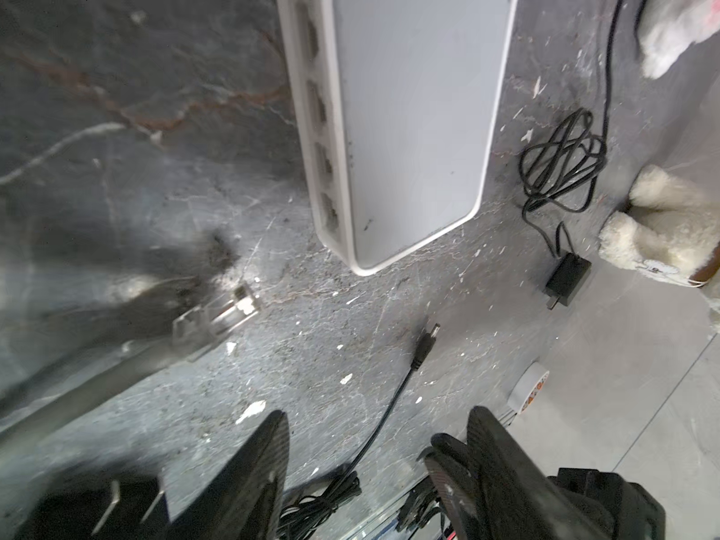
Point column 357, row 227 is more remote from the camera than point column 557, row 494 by 1.2 inches.
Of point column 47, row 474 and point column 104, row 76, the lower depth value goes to point column 104, row 76.
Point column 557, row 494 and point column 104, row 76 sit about 4.9 inches from each other.
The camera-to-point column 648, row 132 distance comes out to 12.9 inches.
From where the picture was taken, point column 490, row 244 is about 8.1 inches away.
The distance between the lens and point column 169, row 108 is 2.8 inches.
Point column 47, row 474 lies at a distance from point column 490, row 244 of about 8.8 inches.
